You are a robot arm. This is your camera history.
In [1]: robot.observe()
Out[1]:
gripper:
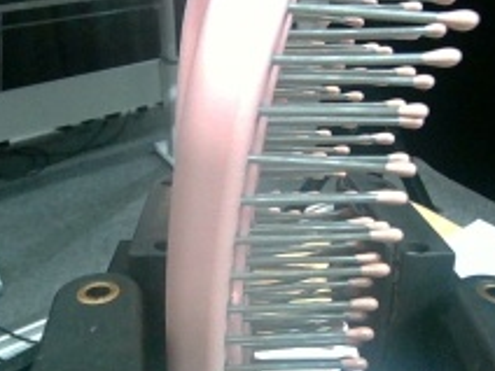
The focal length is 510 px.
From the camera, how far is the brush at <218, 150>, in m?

0.06

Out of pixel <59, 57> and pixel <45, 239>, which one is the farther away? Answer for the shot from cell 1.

pixel <59, 57>

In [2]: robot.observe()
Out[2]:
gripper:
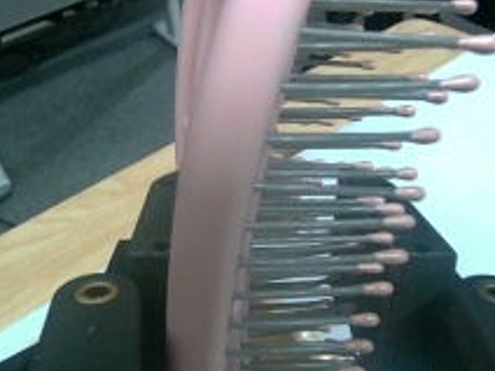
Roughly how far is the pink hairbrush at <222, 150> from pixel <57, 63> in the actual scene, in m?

1.89

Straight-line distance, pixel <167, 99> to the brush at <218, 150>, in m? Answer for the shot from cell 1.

1.73

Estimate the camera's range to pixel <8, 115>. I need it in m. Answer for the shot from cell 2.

1.57

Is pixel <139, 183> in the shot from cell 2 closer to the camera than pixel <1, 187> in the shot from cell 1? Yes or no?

yes

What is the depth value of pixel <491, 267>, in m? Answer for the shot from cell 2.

0.28

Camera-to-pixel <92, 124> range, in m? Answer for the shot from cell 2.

1.49

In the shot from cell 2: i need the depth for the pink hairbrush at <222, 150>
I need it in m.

0.06

